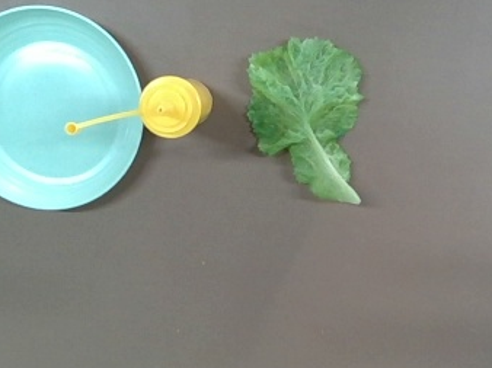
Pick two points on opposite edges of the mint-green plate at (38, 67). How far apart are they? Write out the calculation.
Physical size ≈ 19.9 cm
Edge pixels: (43, 6), (43, 208)
Apparent size = 208 - 6 = 202 px
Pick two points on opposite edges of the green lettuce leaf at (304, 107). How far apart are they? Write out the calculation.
Physical size ≈ 14.1 cm
Edge pixels: (304, 40), (304, 184)
Apparent size = 184 - 40 = 144 px
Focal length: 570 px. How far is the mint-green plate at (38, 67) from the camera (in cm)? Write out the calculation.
Distance = focal length · physical size / apparent size = 570 · 19.9 / 202 = 56.2 cm
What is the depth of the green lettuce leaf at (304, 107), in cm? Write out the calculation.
Distance = focal length · physical size / apparent size = 570 · 14.1 / 144 = 55.8 cm
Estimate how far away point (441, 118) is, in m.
0.567
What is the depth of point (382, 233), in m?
0.589
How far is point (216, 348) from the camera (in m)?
0.616
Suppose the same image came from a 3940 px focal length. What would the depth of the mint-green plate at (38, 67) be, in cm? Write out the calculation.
Distance = focal length · physical size / apparent size = 3940 · 19.9 / 202 = 388.1 cm
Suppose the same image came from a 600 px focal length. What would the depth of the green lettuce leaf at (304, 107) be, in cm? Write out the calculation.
Distance = focal length · physical size / apparent size = 600 · 14.1 / 144 = 58.8 cm
